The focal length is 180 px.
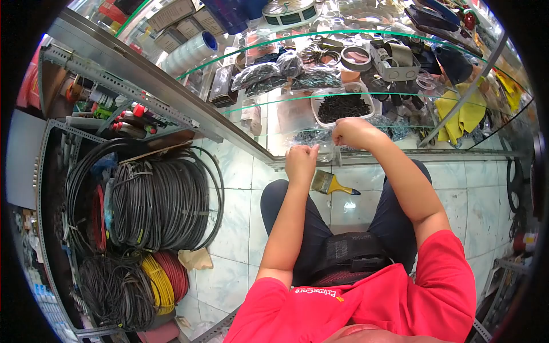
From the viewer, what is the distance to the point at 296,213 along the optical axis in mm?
381

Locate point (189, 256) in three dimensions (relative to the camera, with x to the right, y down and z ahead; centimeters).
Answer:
(-55.5, 50.7, 93.0)

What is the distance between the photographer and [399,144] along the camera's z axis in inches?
22.35

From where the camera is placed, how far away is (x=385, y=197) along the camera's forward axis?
0.39 metres

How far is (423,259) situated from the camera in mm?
184

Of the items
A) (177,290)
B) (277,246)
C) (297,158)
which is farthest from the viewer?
(177,290)

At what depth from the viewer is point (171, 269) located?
0.89 m

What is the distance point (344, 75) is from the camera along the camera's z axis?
1.476 ft

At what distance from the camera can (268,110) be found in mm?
785

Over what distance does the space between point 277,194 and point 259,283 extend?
243mm

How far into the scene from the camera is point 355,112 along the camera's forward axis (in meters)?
0.44

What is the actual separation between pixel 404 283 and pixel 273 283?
0.782ft

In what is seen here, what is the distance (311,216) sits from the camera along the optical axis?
453 mm

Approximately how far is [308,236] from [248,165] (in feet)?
2.05

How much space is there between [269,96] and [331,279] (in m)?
0.79

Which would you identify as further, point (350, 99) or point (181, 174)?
point (181, 174)

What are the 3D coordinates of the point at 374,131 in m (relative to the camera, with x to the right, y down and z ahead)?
(0.199, -0.091, 0.314)

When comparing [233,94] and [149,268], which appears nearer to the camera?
[233,94]

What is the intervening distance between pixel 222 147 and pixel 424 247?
3.581 ft

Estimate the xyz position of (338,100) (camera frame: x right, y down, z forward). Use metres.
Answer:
(0.182, -0.222, 0.466)

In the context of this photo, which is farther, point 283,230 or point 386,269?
point 283,230

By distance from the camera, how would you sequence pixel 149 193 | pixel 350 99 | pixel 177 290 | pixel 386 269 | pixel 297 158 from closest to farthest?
pixel 386 269 < pixel 297 158 < pixel 350 99 < pixel 149 193 < pixel 177 290

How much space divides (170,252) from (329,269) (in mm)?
1129
